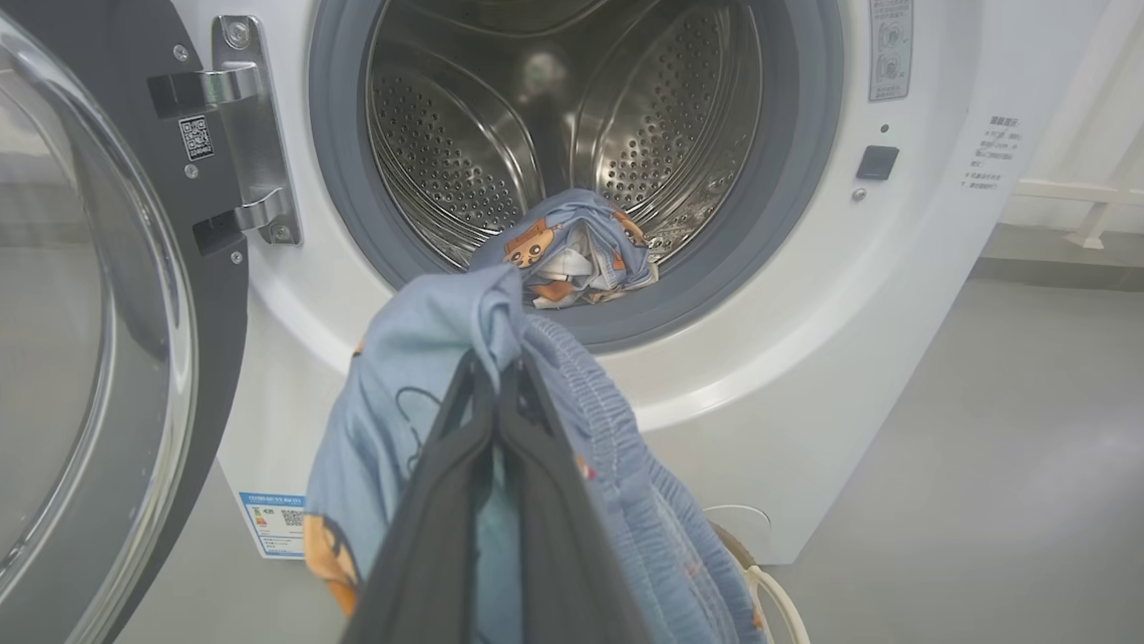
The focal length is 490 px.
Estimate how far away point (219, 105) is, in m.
0.276
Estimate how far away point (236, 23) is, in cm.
27.9
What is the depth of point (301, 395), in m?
0.401
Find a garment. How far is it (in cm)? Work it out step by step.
Pixel: (575, 246)
Endpoints: (540, 203), (576, 302)
Span in pixels = sqrt((576 - 540)^2 + (302 - 203)^2) = 105 px
True span ≈ 9.0 cm
Distance = focal length * true span / span in pixels = 490 * 9.0 / 105 = 42.0 cm
